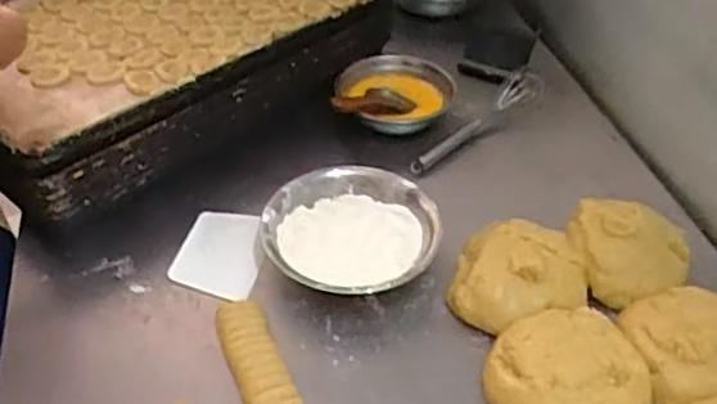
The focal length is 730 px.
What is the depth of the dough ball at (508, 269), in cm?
76.9
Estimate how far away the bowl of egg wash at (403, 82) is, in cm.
102.3
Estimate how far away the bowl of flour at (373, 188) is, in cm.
81.9
